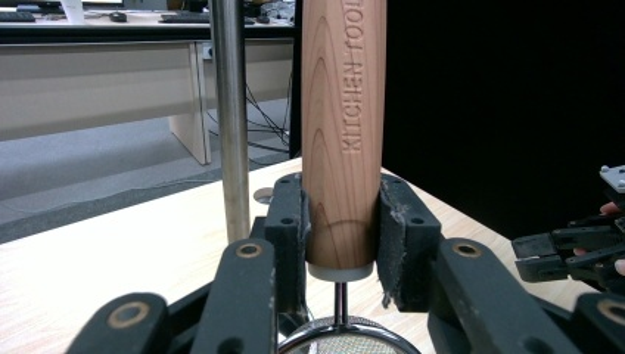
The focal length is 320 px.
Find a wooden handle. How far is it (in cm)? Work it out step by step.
Pixel: (344, 31)
Edges: (302, 140), (381, 140)
Span in pixels = 381 - 302 = 79 px
True span ≈ 2.3 cm
Distance = focal length · true span / span in pixels = 320 · 2.3 / 79 = 9.3 cm
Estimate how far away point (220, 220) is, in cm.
48.0
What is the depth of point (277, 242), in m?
0.077
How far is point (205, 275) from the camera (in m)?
0.390
